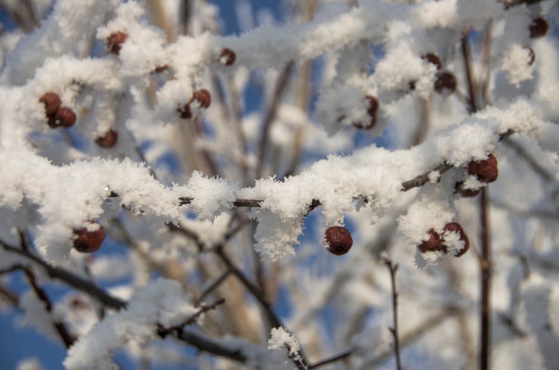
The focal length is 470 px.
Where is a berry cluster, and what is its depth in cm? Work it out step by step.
Position in the image: (438, 241)
Opposite edges: (417, 245), (467, 236)
Span in pixels = sqrt((467 - 417)**2 + (245 - 236)**2) = 51 px
Actual span ~ 1.5 cm
Distance = focal length * actual span / span in pixels = 470 * 1.5 / 51 = 13.8 cm
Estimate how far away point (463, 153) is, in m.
0.135
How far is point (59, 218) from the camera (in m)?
0.118
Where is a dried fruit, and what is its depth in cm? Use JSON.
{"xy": [462, 236], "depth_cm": 14.5}
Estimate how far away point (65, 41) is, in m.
0.189
